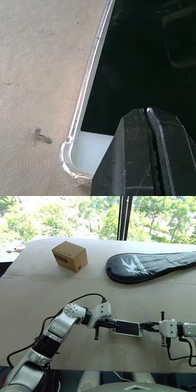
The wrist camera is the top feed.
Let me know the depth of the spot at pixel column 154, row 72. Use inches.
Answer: The depth is 4.9 in.
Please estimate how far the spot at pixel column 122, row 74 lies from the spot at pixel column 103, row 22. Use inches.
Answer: The distance is about 1.4 in.
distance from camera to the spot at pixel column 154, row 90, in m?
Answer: About 0.118 m.
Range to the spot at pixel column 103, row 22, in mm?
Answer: That's 142 mm.
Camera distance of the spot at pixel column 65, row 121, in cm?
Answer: The spot at pixel column 65, row 121 sits about 11.5 cm away.
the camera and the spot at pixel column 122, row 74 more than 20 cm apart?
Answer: No
